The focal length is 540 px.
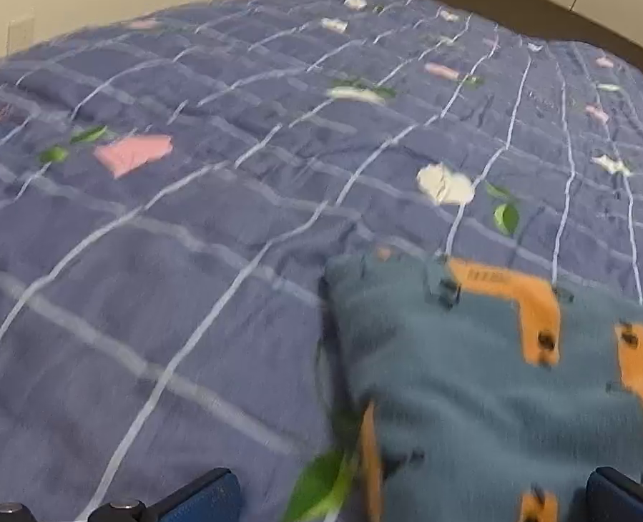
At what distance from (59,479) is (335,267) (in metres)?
0.13

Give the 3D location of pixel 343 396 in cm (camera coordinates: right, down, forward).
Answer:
(0.7, 4.8, 18.6)

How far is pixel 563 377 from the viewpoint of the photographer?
0.17 metres

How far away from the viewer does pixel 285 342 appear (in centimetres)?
19.8

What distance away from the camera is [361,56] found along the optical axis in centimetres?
55.9

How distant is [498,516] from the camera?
0.12 metres

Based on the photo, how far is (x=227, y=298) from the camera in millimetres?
209

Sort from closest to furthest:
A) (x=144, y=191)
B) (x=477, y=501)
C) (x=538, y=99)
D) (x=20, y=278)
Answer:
(x=477, y=501), (x=20, y=278), (x=144, y=191), (x=538, y=99)

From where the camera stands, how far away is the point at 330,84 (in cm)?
45.7

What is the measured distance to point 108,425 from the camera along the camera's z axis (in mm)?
153

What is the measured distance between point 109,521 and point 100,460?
6.8 centimetres

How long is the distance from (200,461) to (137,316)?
63 mm

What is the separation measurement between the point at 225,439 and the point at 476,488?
7.8 cm

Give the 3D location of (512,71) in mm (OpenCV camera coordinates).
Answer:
(278, -300, 751)

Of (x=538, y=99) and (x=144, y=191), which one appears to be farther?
(x=538, y=99)

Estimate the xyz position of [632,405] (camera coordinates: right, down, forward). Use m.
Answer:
(0.100, 0.045, 0.149)

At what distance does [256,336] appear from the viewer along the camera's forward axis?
0.643ft

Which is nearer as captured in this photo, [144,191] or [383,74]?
[144,191]

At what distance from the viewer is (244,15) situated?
1.944ft

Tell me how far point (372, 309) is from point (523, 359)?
0.06m

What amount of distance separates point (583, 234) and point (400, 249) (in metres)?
0.16

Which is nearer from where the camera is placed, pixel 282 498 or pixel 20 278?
pixel 282 498

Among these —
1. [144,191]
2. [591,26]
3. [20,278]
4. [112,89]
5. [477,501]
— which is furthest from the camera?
[591,26]
